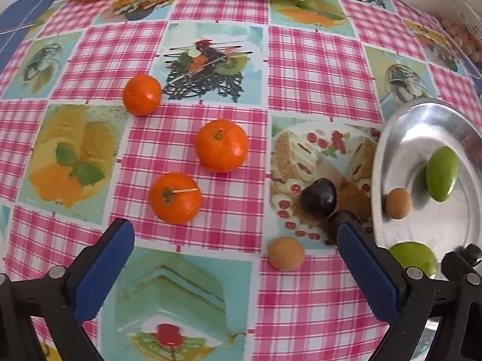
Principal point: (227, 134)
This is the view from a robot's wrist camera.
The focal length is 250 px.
Find the green mango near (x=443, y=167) in the camera frame (x right, y down, z forward) and report its coordinates in mm. Answer: (197, 18, 167)
